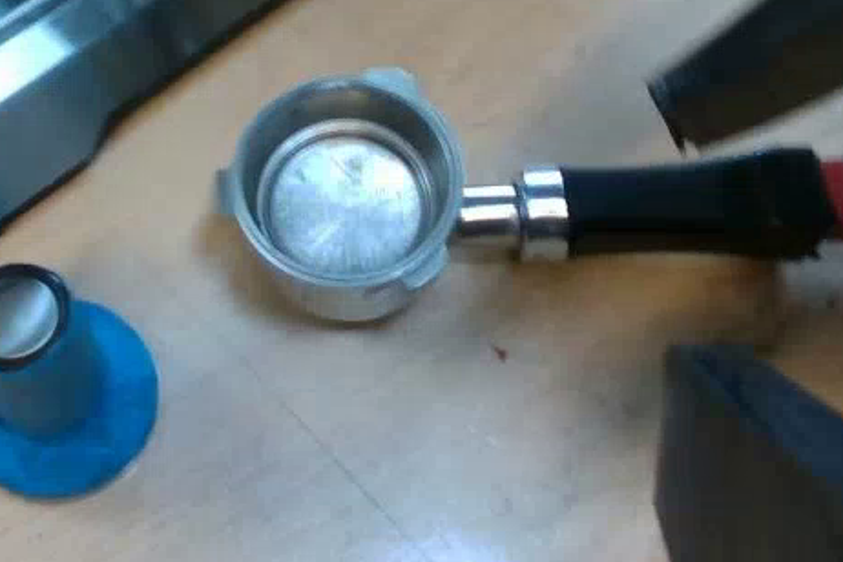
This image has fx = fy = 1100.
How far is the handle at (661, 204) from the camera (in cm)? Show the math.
Actual size ≈ 6.8 cm
Edge pixels: (568, 204), (829, 204)
Apparent size = 829 − 568 = 261 px
Depth = focal length × actual size / apparent size = 1100 × 6.8 / 261 = 28.7 cm
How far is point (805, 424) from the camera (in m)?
0.097
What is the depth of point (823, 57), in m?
0.178
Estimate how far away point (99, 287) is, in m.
0.307
